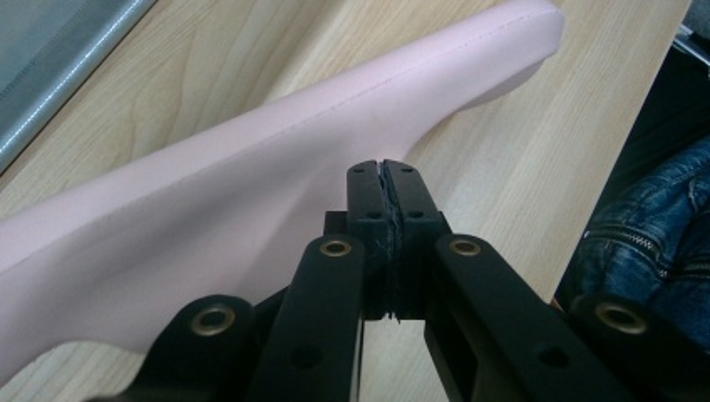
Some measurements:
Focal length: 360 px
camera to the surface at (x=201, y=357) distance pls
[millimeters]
That's 54 mm.
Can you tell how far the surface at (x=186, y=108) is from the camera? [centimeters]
Depth: 20.0 cm.
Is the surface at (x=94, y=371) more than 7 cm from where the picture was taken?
Yes.
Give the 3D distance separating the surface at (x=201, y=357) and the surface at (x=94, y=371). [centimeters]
It's about 16.9 cm.
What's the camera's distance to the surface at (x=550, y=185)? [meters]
0.225 m, roughly.
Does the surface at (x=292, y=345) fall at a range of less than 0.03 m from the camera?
No.
